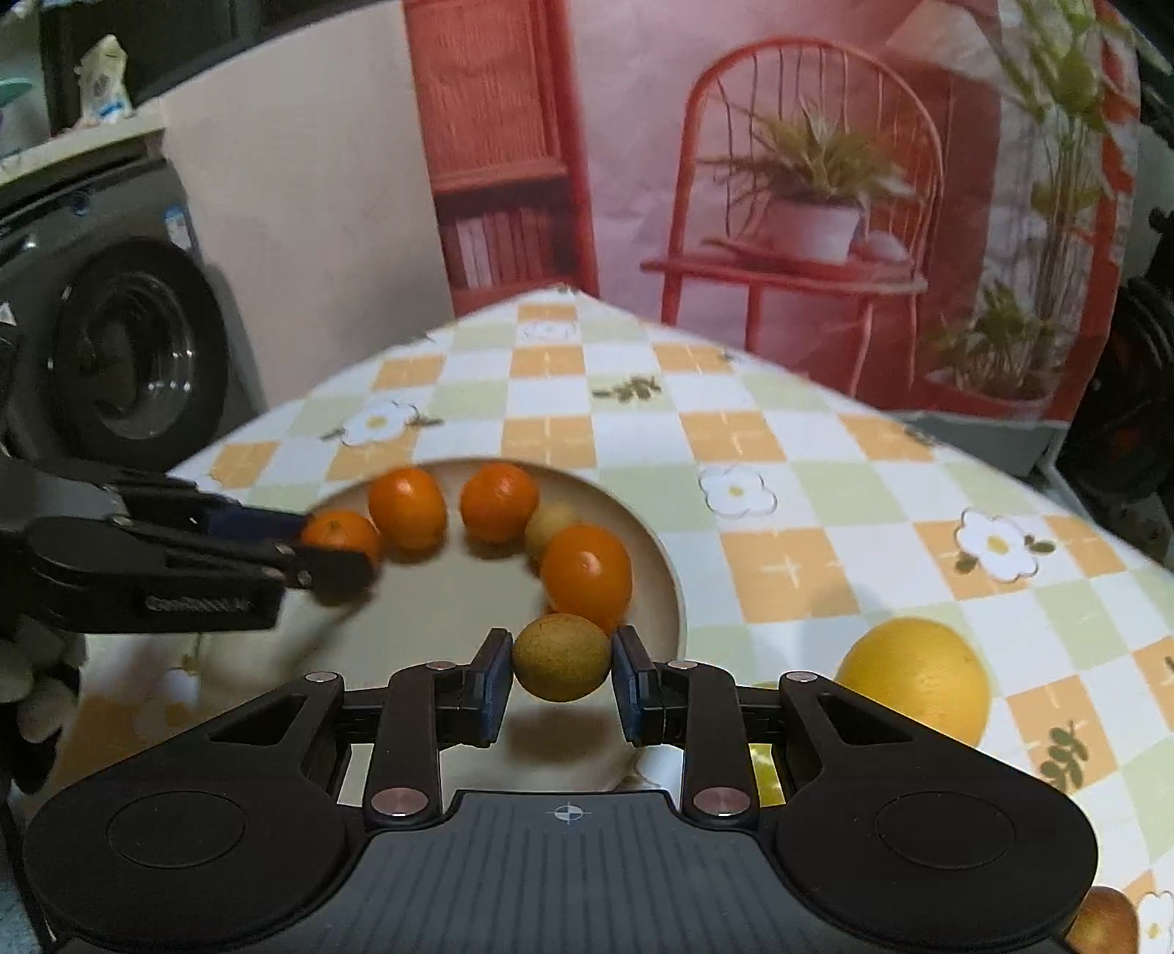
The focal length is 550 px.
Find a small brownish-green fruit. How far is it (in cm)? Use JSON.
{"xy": [562, 666], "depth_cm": 12.9}
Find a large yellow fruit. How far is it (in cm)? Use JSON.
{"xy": [918, 679], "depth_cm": 13.1}
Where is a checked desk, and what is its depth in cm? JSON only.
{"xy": [793, 470], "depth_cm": 28.7}
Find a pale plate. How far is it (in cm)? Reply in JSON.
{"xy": [665, 580], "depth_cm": 20.3}
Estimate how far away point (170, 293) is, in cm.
82.7
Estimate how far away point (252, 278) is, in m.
0.991
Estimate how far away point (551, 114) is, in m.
0.554
